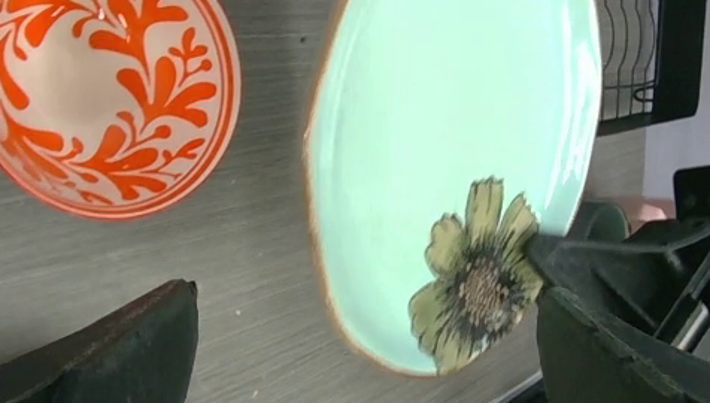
Operator: Farther one, pixel (160,227) or pixel (445,88)? Return JSON.
Robot: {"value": "pixel (160,227)"}
Operator: If I'm looking through this camera, how far away is pixel (404,382) in inches? Roughly is fine. Return JSON.
Robot: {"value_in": 20}
Operator: Which of these is closer to the viewer: pixel (631,252) or pixel (461,196)? Return JSON.
Robot: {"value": "pixel (461,196)"}
Operator: Pixel (103,229) — depth in inches? Roughly is fine. Return JSON.
Robot: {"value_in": 13}
Operator: How far is pixel (160,227) from pixel (461,196) in inches? Roughly is fine. Return JSON.
Robot: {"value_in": 7}
Operator: What is the depth value of pixel (85,311) in inches? Roughly is fine. Return JSON.
Robot: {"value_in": 13}
